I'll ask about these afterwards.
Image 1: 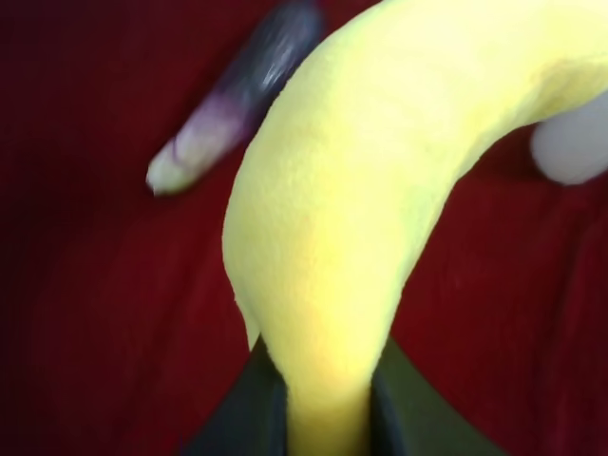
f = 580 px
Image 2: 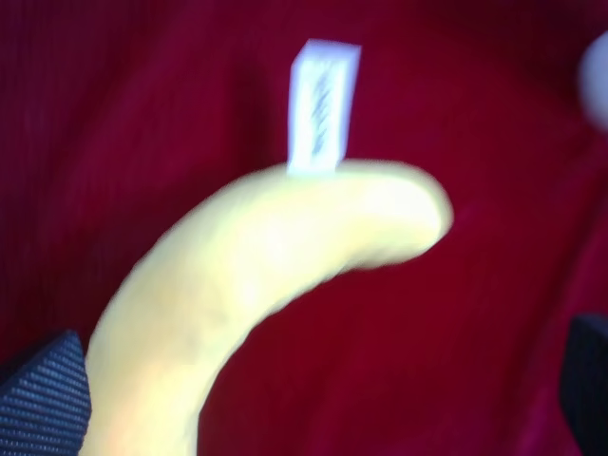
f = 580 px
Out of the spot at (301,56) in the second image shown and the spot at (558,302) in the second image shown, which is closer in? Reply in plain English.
Of the two, the spot at (301,56) in the second image shown and the spot at (558,302) in the second image shown, the one nearest the camera is the spot at (301,56) in the second image shown.

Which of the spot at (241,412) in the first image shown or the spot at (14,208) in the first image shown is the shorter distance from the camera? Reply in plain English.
Looking at the spot at (241,412) in the first image shown and the spot at (14,208) in the first image shown, the camera sits closer to the spot at (241,412) in the first image shown.

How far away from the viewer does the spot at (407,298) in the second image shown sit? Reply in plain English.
Looking through the camera, the spot at (407,298) in the second image shown is about 28.0 cm away.

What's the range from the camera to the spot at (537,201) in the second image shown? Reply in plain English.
Along the camera's viewing axis, the spot at (537,201) in the second image shown is 30.9 cm out.

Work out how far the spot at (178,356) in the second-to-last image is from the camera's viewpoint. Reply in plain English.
The z-distance from the camera to the spot at (178,356) in the second-to-last image is 33.1 cm.

